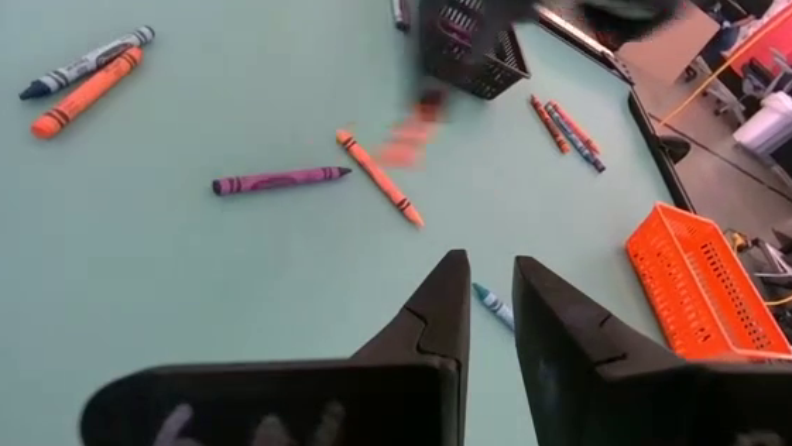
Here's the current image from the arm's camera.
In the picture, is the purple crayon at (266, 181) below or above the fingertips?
In the picture, the purple crayon at (266, 181) is above the fingertips.

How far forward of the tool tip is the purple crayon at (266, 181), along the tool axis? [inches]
Around 6.3 in to go.

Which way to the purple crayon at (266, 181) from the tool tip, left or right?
The answer is left.

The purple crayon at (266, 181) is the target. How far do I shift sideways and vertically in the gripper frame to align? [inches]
Move 4.9 in left and 1.2 in down.

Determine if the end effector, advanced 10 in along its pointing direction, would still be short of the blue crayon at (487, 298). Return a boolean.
False

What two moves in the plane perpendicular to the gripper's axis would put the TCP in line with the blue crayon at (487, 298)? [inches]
It's 0.4 in right and 4.6 in down.

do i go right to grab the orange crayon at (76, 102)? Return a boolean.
False

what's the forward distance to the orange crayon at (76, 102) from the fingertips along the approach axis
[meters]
The orange crayon at (76, 102): 0.139 m.

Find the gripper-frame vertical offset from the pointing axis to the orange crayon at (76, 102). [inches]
Move 0.8 in up.

